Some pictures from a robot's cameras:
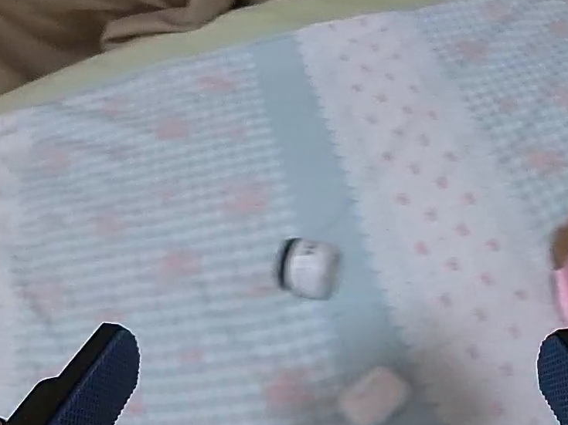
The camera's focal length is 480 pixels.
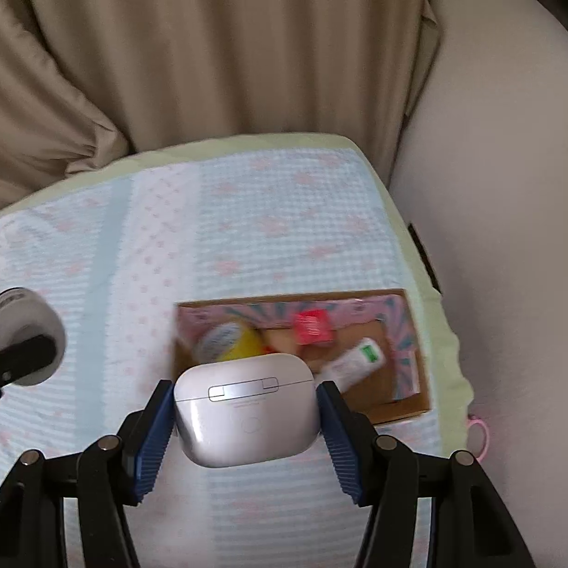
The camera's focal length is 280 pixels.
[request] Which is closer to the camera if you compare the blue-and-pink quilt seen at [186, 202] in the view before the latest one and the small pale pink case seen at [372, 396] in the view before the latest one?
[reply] small pale pink case
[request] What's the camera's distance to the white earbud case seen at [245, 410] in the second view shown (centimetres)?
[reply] 9.0
